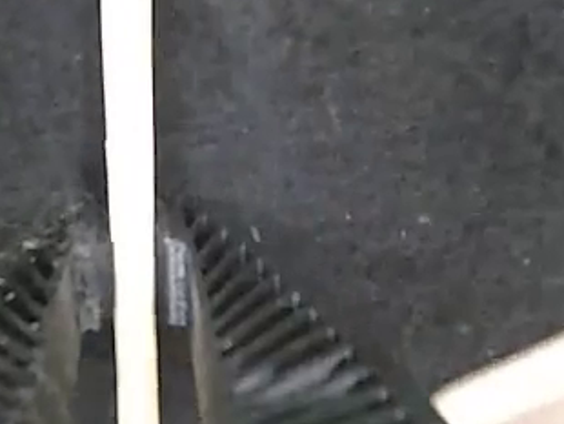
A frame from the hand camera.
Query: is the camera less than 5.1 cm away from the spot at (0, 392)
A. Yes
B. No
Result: B
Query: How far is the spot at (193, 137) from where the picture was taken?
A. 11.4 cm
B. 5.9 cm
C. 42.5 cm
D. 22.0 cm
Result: A
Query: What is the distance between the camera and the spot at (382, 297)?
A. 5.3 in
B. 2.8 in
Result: A
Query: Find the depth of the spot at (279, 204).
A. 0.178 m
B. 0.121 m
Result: B
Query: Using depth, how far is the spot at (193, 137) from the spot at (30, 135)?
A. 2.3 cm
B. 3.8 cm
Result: A
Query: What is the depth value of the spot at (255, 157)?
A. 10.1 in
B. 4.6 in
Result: B
